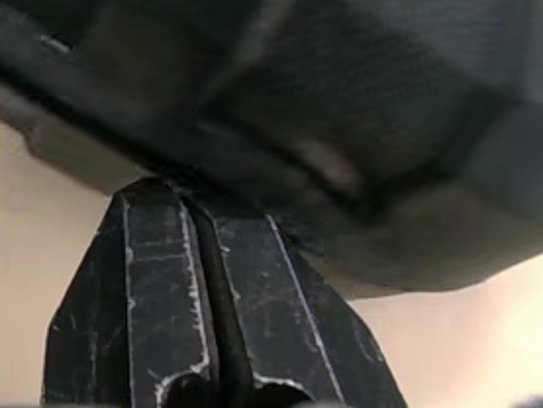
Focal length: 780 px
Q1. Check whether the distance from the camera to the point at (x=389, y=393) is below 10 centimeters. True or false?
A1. true

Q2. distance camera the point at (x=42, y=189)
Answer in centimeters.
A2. 12.1 centimeters

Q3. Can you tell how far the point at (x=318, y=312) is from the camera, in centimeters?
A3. 7.0 centimeters

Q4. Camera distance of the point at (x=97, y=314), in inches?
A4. 2.6 inches

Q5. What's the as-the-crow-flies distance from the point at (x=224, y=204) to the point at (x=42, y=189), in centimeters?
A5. 4.9 centimeters

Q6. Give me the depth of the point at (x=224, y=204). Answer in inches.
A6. 3.3 inches

